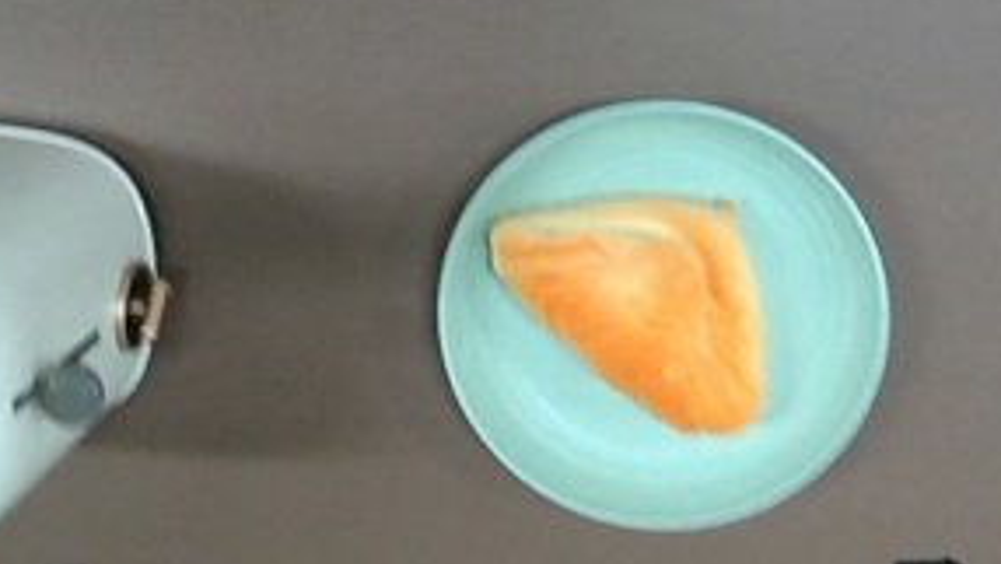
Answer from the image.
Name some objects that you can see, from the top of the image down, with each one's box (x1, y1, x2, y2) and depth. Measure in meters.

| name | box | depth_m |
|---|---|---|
| light green plate | [438, 102, 889, 529] | 0.627 |
| orange bread slice | [490, 196, 766, 434] | 0.574 |

